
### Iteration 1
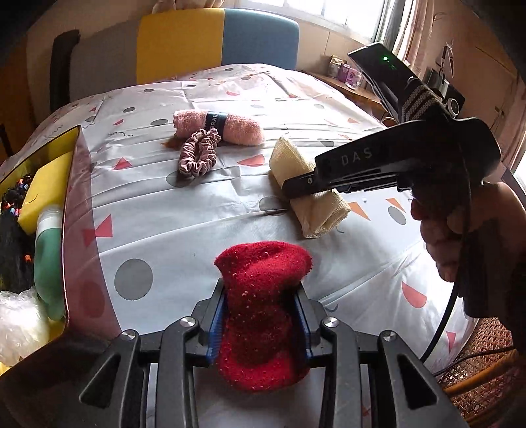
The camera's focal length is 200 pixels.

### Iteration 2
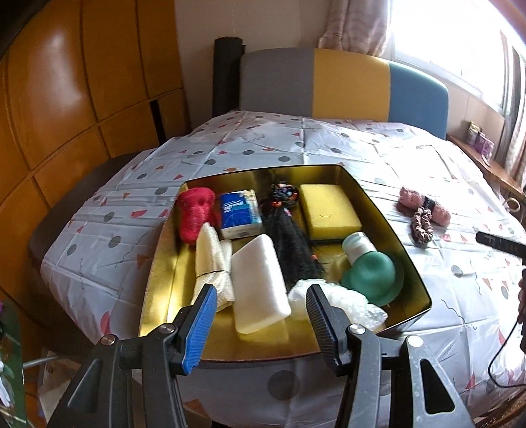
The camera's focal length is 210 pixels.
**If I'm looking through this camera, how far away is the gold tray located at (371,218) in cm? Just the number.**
25.6

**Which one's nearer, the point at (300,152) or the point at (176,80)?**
point at (300,152)

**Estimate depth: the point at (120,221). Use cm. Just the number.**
34.6

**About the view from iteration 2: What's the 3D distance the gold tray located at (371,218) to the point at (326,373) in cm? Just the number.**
20.2

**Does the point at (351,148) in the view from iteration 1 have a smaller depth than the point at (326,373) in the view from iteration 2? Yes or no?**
Yes

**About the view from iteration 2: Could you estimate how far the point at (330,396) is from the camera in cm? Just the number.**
12.9

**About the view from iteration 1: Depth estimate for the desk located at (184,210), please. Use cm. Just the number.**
16.7

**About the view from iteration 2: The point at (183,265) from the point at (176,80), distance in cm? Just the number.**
139.9

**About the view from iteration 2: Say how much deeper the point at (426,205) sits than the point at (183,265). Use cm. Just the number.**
4.8

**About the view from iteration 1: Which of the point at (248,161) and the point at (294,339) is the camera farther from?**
point at (248,161)

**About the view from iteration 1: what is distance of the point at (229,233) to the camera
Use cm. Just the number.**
16.1

